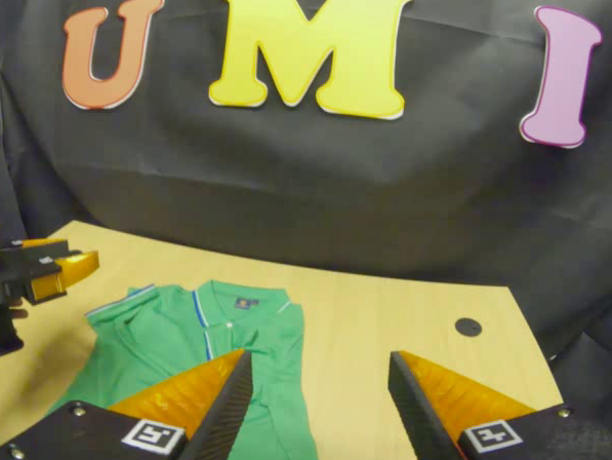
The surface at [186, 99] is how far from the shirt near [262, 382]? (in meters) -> 0.560 m.
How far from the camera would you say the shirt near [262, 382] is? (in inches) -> 15.5 in.
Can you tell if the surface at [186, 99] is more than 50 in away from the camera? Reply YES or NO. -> NO.
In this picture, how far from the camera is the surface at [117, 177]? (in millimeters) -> 644 mm.
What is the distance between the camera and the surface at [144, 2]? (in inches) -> 18.0 in.
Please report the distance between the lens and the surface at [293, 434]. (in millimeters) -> 322 mm.
